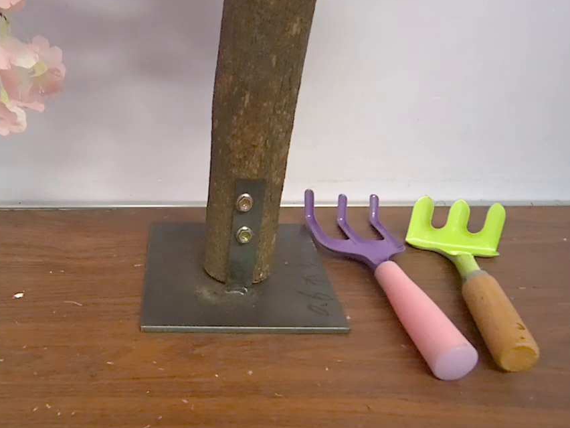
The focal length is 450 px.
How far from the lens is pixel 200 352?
10.65 inches

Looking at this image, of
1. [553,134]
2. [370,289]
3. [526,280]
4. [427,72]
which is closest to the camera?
[370,289]

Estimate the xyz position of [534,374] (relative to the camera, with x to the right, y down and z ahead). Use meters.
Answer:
(0.147, 0.094, 0.305)

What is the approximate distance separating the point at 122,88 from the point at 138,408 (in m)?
0.300

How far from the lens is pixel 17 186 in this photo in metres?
0.435

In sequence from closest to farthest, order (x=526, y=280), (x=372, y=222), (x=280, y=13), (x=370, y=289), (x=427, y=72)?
(x=280, y=13) → (x=370, y=289) → (x=526, y=280) → (x=372, y=222) → (x=427, y=72)

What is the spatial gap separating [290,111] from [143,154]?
21.3 cm

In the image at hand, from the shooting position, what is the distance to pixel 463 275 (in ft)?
1.247

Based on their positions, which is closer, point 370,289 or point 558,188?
point 370,289

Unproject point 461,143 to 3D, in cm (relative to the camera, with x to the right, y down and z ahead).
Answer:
(17.9, -6.4, 55.6)

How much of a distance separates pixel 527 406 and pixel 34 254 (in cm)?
35.2

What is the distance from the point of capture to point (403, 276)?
346 millimetres

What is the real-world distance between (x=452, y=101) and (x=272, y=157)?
300 millimetres

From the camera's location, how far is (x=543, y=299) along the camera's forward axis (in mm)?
379

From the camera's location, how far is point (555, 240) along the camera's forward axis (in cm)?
45.8

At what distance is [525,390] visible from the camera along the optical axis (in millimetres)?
291

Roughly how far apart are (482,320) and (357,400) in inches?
4.39

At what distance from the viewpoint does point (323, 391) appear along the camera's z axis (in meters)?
0.261

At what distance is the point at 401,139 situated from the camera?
53.4 centimetres

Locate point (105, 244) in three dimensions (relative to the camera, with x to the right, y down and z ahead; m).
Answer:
(-0.152, 0.024, 0.359)

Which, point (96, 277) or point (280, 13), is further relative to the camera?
point (96, 277)

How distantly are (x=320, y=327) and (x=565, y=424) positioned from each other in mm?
138

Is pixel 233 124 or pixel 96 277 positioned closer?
pixel 233 124
